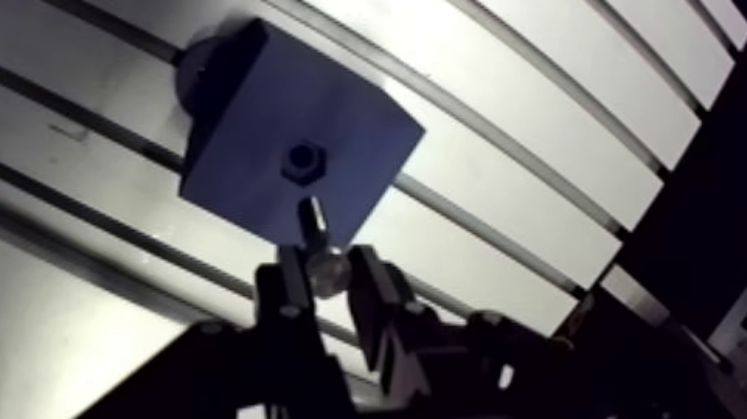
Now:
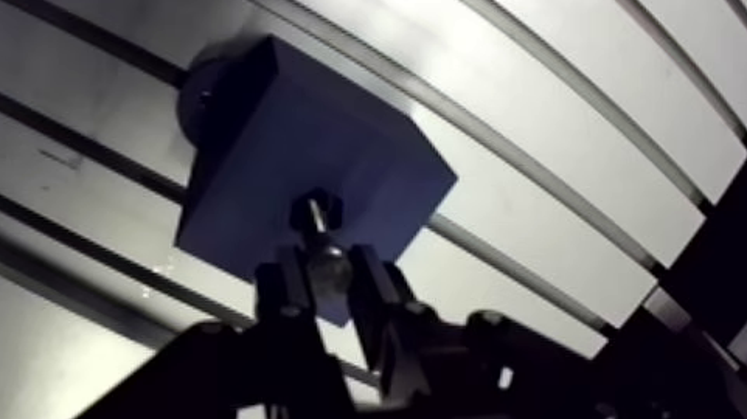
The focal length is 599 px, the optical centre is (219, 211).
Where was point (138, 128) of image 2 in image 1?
[140, 102]
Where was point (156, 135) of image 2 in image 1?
[156, 109]
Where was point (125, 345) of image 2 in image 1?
[127, 308]
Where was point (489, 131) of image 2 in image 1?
[457, 103]
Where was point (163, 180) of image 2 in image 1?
[163, 152]
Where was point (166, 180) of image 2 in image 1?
[166, 152]
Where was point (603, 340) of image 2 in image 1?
[574, 302]
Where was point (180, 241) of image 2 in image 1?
[184, 193]
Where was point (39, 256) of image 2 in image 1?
[46, 227]
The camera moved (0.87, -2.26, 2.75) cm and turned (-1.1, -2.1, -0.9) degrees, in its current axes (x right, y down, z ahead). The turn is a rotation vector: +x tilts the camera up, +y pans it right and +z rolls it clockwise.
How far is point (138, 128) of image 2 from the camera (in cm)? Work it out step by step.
In image 1: (140, 102)
Lens distortion: small
With the camera's turn undone = (140, 102) rotated by (1.1, 2.1, 0.9) degrees = (164, 89)
Shift in y = 89 - 128 = -39 px
Pixels from centre = 89 - 211 = -122 px
Depth = (focal length * move down - pixels from centre * move ahead) / shift = (599 * (-2.26) - (-122) * 2.75) / (-39) = (-1353.74 - (-335.5)) / (-39) = -1018.24 / (-39) = 26.1 cm
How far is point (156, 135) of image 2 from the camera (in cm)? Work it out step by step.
In image 1: (156, 109)
Lens distortion: small
With the camera's turn undone = (156, 109) rotated by (1.1, 2.1, 0.9) degrees = (180, 97)
Shift in y = 97 - 135 = -38 px
Pixels from centre = 97 - 211 = -114 px
Depth = (focal length * move down - pixels from centre * move ahead) / shift = (599 * (-2.26) - (-114) * 2.75) / (-38) = (-1353.74 - (-313.5)) / (-38) = -1040.24 / (-38) = 27.4 cm
